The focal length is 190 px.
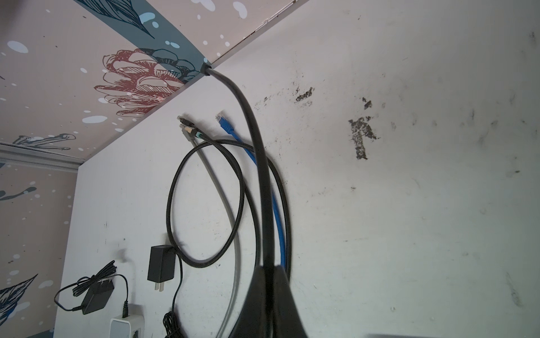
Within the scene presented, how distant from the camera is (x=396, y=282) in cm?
17.5

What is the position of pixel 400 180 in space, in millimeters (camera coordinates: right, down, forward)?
(130, 14, 188)

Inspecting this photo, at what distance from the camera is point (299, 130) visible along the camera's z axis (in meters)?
0.253

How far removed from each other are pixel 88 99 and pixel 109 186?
0.668 ft

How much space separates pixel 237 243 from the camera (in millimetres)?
267

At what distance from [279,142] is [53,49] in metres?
0.449

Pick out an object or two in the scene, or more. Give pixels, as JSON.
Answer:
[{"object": "black cable", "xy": [265, 186]}]

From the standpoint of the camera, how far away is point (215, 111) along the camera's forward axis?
1.126ft

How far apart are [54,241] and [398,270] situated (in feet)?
2.937

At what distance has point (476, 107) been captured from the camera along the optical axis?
0.170 meters

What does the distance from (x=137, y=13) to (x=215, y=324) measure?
0.468m

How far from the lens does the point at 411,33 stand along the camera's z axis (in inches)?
8.19

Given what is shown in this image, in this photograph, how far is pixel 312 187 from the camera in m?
0.231

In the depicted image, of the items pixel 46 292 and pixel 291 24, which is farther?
pixel 46 292

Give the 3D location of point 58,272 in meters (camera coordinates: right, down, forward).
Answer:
(-0.641, 0.303, 0.575)

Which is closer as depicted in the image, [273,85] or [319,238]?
[319,238]

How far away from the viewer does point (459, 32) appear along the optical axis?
187mm
